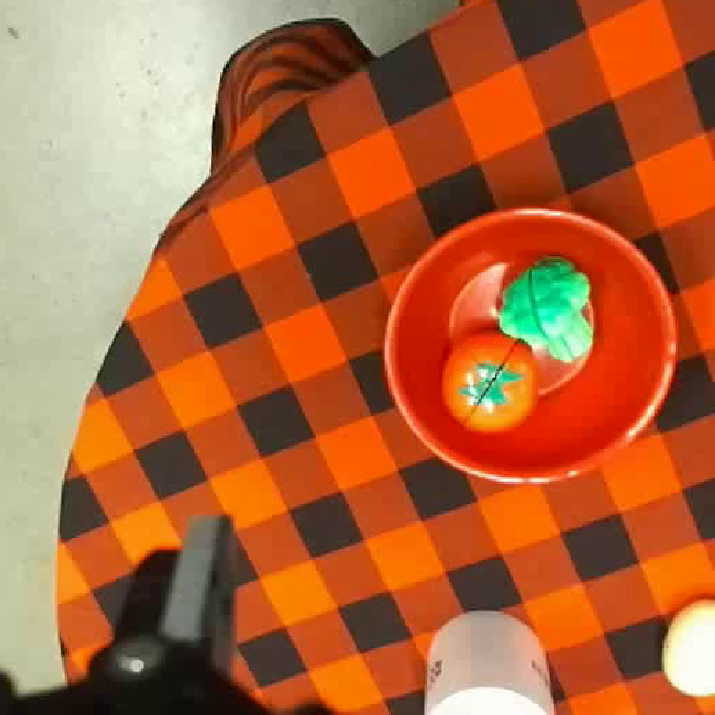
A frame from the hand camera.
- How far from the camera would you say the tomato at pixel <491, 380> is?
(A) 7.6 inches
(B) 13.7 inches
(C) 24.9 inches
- C
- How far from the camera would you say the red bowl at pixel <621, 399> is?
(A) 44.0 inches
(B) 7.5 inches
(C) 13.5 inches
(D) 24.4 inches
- D
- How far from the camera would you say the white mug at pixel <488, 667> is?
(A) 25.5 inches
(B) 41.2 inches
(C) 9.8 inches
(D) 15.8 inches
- A
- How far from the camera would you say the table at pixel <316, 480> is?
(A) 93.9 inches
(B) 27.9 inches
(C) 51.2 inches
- B
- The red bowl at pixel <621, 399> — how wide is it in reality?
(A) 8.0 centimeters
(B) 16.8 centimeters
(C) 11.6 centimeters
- B
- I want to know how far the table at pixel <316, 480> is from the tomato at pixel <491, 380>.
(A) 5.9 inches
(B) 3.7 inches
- A
